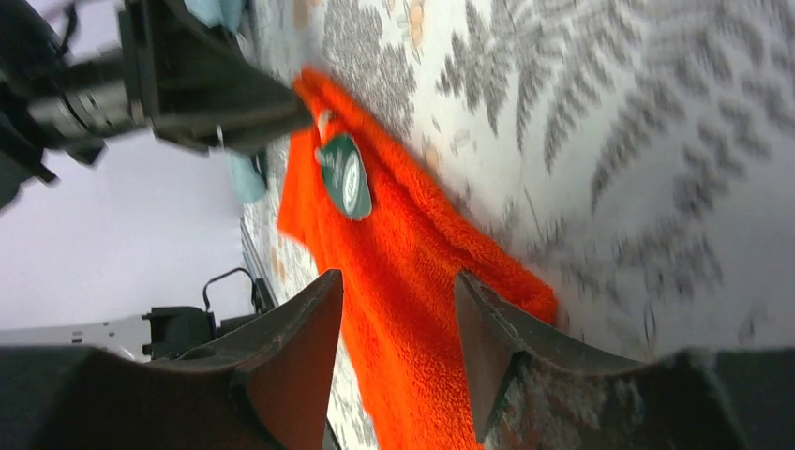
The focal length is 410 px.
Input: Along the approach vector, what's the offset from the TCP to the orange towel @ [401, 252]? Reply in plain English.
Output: The gripper's remaining advance to be level with the orange towel @ [401, 252] is 26 millimeters.
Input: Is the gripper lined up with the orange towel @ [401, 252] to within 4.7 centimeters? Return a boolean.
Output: True
